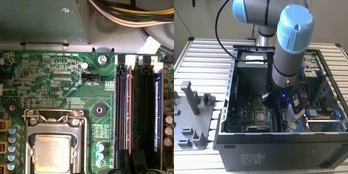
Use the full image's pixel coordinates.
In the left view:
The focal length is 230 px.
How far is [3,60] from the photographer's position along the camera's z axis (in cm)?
19.9

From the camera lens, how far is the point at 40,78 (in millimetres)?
203

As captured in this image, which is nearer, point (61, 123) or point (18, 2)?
point (18, 2)

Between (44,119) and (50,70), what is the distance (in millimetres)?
42

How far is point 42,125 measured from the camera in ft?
0.64

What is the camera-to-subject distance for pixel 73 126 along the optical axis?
19.4 centimetres

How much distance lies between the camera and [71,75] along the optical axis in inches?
7.89

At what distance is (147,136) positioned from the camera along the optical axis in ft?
0.58

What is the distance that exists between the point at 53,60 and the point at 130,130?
3.53 inches

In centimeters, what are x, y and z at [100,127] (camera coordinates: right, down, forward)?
(1.2, 3.4, 19.4)

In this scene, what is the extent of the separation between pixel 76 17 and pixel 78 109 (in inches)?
3.16

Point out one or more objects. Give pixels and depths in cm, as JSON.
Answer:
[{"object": "green motherboard", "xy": [60, 82], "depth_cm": 20.1}]

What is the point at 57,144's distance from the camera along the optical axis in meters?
0.19

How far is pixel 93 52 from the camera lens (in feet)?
0.66

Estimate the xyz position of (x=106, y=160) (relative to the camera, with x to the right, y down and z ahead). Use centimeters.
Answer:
(1.6, 6.2, 19.1)

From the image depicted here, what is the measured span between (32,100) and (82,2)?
92 mm

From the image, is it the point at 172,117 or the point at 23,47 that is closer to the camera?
the point at 172,117

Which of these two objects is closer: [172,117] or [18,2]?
[18,2]
